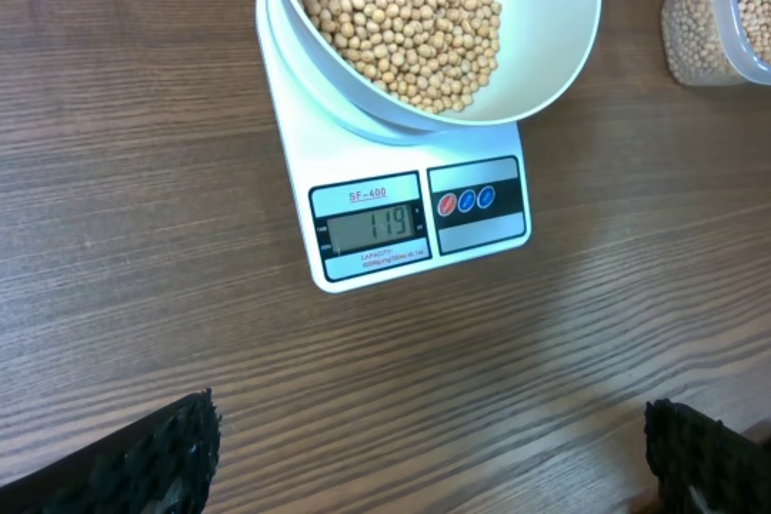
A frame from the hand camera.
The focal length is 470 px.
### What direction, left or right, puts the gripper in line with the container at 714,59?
Right.

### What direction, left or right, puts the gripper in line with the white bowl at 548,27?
Right.

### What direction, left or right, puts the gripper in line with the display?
Left.

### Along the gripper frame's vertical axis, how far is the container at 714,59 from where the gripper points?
Up 54 mm.

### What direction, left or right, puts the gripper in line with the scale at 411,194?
Left.

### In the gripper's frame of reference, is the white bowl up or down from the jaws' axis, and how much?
Up 74 mm.

